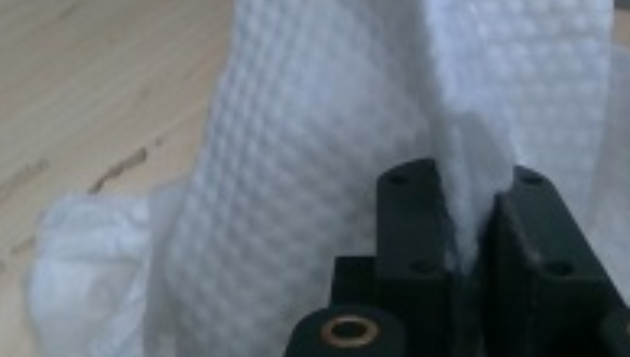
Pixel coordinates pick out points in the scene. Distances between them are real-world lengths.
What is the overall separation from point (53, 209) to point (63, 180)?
17 millimetres

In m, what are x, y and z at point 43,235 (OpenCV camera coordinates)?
(-0.097, 0.021, 0.269)

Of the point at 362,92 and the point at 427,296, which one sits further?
the point at 362,92

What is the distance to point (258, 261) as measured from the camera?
0.414ft

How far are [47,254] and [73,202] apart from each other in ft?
0.07

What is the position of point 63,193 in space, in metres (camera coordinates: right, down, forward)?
(-0.095, 0.005, 0.281)

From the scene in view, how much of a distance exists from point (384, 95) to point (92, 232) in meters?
0.18

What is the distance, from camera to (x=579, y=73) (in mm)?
122

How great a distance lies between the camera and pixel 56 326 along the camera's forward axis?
25.5 cm

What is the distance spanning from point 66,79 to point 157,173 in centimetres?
6.2

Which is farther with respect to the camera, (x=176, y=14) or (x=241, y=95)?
(x=176, y=14)

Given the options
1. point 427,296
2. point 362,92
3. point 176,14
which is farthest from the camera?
point 176,14

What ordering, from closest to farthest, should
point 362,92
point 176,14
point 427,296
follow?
point 427,296 < point 362,92 < point 176,14

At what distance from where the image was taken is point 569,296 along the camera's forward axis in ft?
0.24

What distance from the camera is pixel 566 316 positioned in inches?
2.95

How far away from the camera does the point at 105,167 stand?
0.29 meters

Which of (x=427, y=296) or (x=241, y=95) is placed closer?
(x=427, y=296)

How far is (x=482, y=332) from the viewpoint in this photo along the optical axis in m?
0.10

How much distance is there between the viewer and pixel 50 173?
285mm

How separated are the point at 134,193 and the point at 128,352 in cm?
6.4

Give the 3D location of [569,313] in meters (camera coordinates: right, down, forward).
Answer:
(0.028, 0.015, 0.075)

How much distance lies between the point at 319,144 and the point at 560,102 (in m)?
0.04

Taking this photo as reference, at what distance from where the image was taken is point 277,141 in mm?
123
